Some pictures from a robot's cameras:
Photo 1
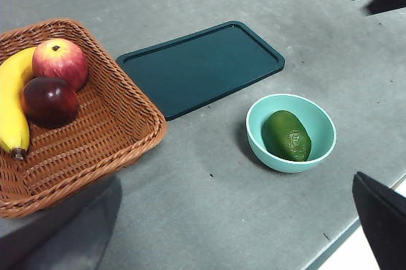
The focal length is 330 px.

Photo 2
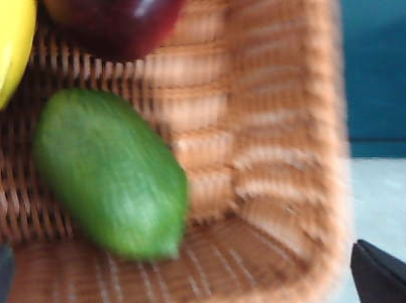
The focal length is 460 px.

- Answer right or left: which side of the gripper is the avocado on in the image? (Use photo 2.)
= left
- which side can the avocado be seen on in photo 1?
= right
